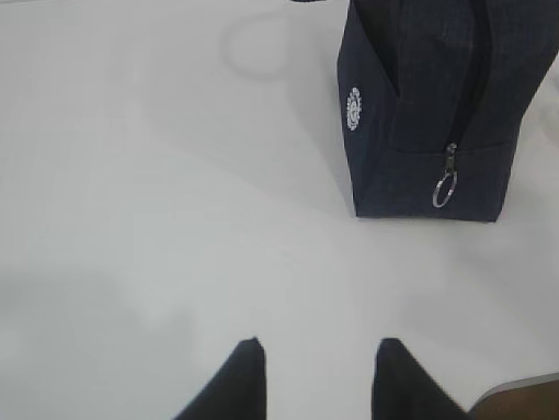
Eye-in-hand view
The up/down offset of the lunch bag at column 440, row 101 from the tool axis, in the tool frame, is twenty-eight millimetres up.
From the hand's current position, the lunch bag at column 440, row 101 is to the right.
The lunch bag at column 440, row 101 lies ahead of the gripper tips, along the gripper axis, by two hundred eighty-five millimetres.
